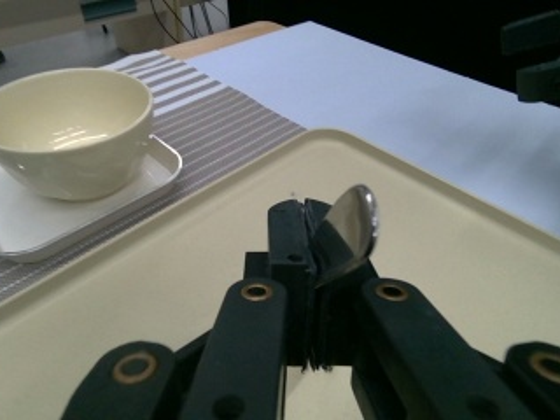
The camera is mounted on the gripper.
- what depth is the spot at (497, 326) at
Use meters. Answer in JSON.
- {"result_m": 0.238}
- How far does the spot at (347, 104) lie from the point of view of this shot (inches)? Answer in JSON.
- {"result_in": 17.2}
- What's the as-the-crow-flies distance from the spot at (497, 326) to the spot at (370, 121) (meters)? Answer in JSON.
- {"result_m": 0.243}
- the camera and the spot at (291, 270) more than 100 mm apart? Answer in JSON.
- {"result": false}
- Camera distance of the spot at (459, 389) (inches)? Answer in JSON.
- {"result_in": 2.0}
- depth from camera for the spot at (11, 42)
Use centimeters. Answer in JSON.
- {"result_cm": 120.0}
